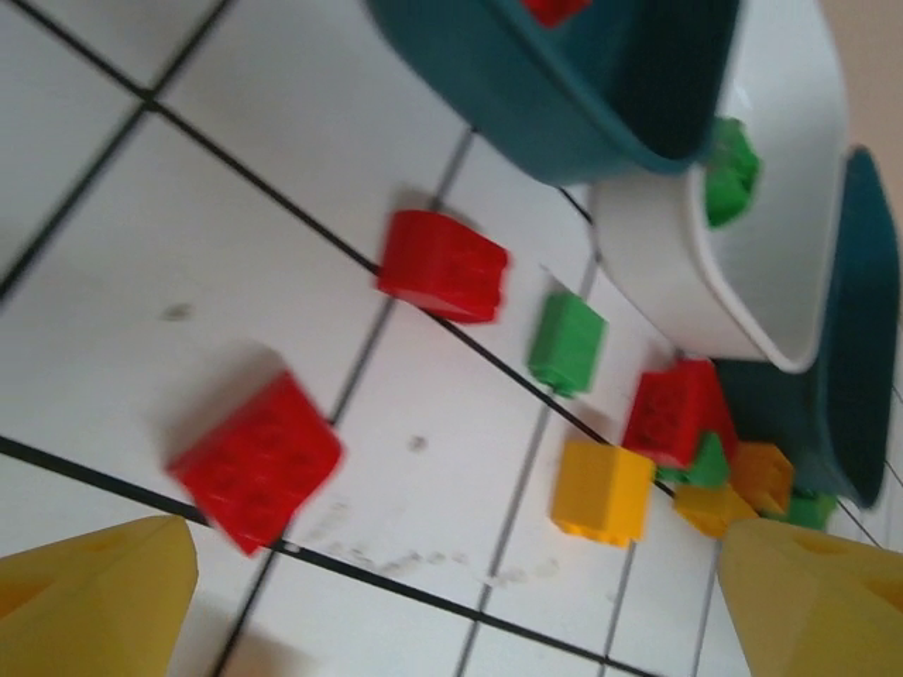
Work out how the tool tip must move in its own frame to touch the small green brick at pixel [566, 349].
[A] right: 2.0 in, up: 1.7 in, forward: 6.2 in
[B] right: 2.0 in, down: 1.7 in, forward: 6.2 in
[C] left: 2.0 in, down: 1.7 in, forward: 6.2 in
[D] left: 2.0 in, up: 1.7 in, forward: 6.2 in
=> [B]
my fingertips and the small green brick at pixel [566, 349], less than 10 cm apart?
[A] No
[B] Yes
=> [A]
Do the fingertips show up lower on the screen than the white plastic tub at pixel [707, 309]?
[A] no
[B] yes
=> [B]
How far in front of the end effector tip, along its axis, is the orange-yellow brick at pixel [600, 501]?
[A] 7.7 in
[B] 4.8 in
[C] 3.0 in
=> [B]
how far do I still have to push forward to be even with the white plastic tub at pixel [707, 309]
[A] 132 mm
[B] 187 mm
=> [B]
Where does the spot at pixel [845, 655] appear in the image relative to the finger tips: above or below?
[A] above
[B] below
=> [B]
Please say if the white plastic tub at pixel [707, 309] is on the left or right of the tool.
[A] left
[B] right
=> [B]
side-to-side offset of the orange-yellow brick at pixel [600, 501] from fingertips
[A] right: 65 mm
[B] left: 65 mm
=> [A]
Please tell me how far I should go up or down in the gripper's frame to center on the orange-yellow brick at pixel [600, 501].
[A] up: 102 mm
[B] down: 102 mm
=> [B]
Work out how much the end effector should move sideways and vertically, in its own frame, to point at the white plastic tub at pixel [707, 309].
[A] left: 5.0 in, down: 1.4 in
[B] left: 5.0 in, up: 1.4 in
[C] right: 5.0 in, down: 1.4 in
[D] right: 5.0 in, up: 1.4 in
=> [C]
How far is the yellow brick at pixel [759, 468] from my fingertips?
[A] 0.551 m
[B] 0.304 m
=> [B]
